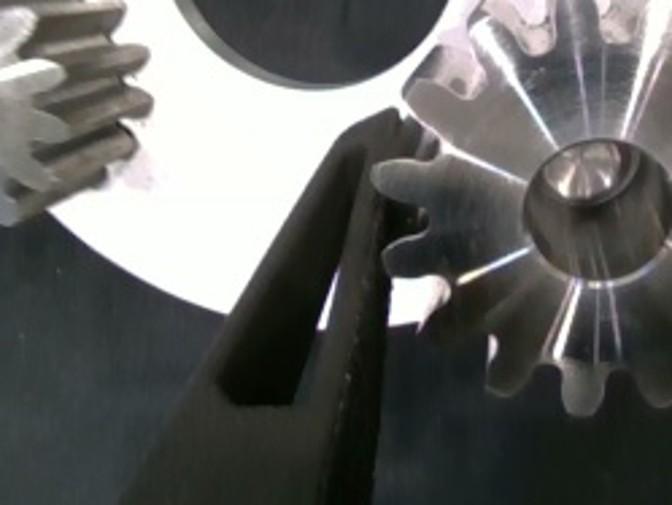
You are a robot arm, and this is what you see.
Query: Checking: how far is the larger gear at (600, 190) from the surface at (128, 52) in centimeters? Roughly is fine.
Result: Around 9 centimetres.
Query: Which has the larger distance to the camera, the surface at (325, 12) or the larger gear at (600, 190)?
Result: That's the surface at (325, 12).
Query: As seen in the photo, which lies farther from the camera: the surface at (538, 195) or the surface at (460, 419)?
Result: The surface at (460, 419), by depth.
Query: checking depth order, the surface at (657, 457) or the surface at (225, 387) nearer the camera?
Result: The surface at (225, 387), by the look of it.
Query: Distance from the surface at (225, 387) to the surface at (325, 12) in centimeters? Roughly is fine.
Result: ~9 centimetres
